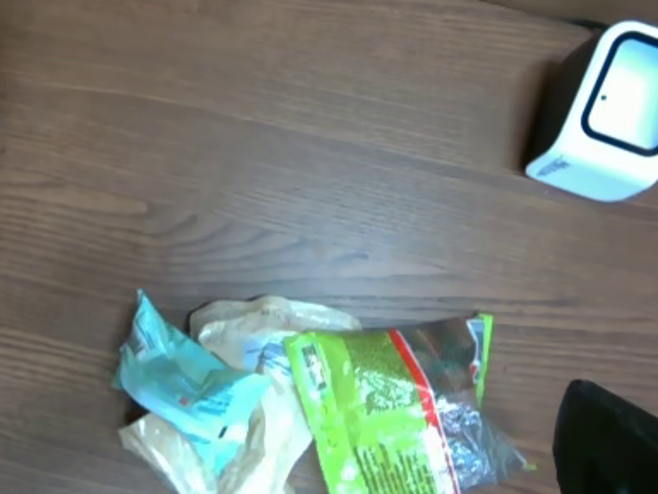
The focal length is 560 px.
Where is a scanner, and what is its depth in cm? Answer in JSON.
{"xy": [621, 107], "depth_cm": 42.7}
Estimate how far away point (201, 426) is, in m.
0.374
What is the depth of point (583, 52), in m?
0.451
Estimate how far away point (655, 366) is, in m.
0.472
